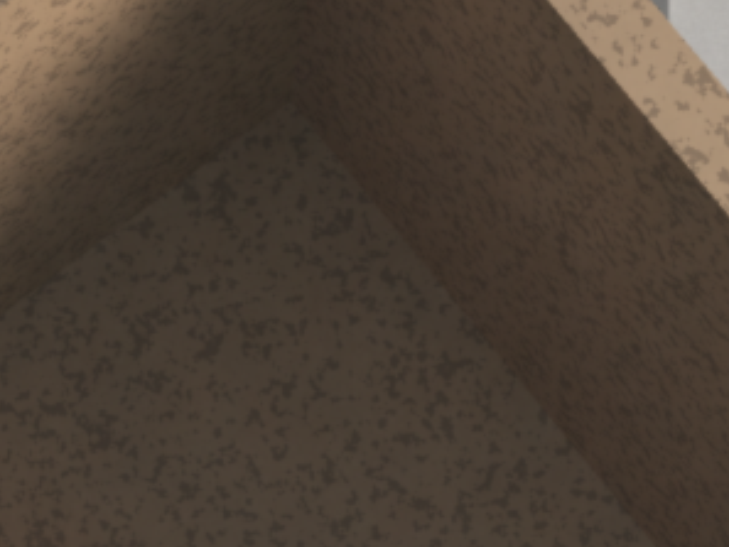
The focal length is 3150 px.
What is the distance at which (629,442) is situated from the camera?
58.9 centimetres

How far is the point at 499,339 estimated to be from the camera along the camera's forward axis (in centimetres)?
62.1

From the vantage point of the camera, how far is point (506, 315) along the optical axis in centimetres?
60.5

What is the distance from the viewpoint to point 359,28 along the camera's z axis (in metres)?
0.565
